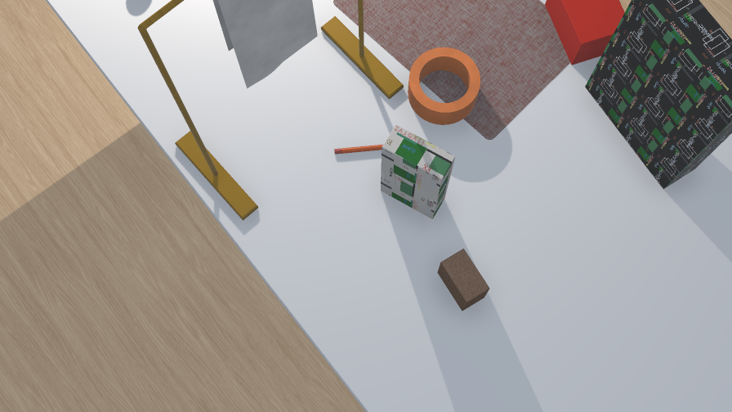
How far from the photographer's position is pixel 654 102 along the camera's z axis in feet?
4.015

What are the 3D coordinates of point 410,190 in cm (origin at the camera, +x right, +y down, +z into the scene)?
(6.2, -2.1, 126.4)

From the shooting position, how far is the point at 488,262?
4.292ft

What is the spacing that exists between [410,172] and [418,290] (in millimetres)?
197

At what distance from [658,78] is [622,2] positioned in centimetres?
114.6

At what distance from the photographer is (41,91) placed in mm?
2186

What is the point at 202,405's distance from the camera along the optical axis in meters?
1.965

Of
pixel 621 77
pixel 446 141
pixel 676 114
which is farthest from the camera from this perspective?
pixel 446 141

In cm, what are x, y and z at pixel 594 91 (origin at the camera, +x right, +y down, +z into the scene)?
(34.7, -17.3, 136.8)

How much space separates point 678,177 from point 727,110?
0.249 meters

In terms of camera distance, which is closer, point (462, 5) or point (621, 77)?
point (621, 77)

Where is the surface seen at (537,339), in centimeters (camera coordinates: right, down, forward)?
(24.2, 18.9, 127.5)

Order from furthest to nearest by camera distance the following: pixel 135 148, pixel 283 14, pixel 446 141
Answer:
pixel 135 148, pixel 446 141, pixel 283 14

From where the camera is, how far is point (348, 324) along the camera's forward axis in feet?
4.209

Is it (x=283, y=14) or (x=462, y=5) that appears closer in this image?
(x=283, y=14)

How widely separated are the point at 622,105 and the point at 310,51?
0.482m

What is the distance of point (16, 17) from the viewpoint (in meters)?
2.246

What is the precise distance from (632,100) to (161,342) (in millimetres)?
1197

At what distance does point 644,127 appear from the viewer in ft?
4.218

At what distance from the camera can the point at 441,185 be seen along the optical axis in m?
1.187

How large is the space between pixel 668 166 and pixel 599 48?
216mm

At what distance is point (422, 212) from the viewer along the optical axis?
4.335 feet
